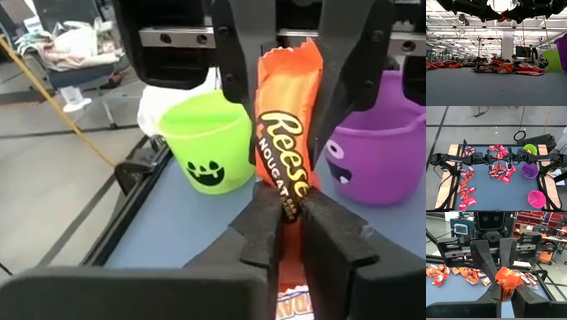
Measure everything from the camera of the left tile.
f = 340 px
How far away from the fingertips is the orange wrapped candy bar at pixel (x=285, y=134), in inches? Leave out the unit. 0.9
